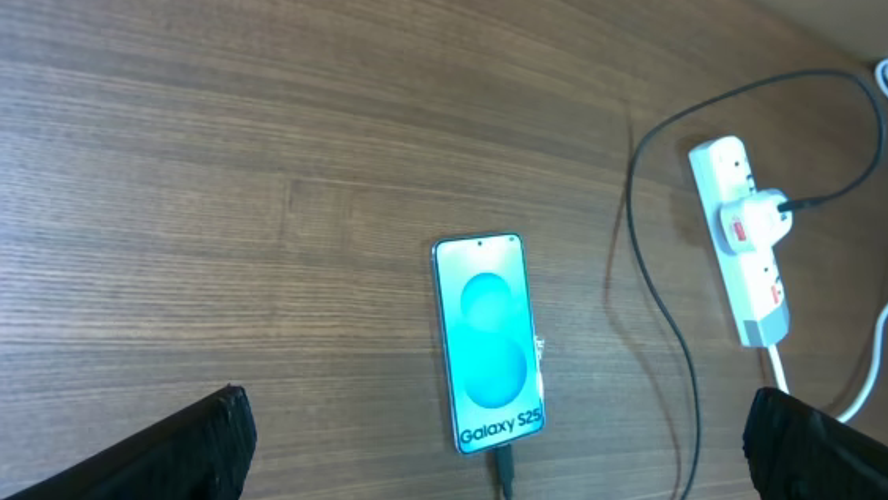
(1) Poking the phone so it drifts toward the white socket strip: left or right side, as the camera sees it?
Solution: left
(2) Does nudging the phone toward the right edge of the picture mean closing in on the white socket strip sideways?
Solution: yes
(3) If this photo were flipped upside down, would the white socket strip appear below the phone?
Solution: yes
